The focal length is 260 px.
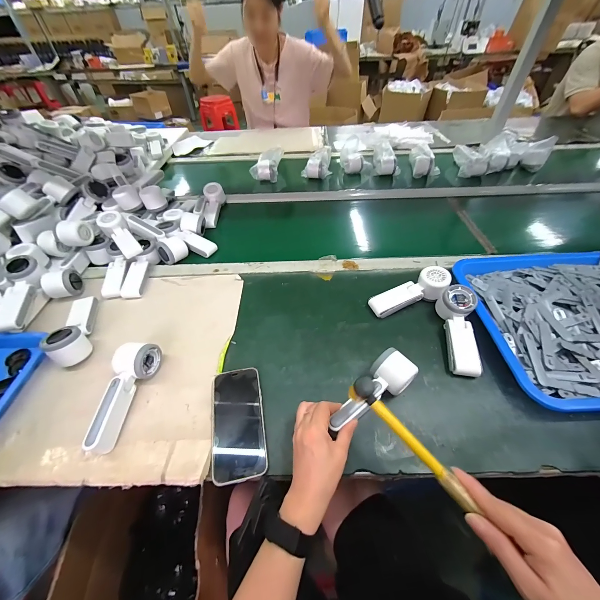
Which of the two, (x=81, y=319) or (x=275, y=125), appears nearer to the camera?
(x=81, y=319)

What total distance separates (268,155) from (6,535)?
114.0 centimetres

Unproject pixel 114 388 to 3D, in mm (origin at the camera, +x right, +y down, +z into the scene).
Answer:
(-289, 138, 410)

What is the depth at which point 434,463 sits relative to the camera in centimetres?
28.5

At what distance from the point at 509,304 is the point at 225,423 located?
55.1 cm

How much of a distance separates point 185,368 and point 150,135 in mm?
1112

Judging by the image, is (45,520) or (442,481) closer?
(442,481)

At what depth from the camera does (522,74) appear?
89.7 centimetres

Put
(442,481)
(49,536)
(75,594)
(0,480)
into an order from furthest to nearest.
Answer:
(75,594) → (49,536) → (0,480) → (442,481)

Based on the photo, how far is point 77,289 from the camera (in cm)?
59.5

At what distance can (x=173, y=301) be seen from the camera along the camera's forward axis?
582mm

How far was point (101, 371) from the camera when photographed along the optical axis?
1.611 ft

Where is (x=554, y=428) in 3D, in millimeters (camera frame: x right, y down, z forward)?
(375, 189, 388)

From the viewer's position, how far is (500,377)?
0.440 m

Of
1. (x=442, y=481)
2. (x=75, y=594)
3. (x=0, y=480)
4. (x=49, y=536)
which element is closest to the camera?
(x=442, y=481)

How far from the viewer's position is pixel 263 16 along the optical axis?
1.061m

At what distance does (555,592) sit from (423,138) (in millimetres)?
1307

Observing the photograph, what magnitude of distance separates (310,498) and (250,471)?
0.103m

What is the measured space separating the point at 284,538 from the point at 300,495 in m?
0.042

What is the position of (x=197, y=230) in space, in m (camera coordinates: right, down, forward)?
(-0.278, -0.189, 0.714)

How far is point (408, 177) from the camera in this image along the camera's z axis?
3.336 feet

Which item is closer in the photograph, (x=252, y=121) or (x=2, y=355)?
(x=2, y=355)

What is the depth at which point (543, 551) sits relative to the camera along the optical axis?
220mm
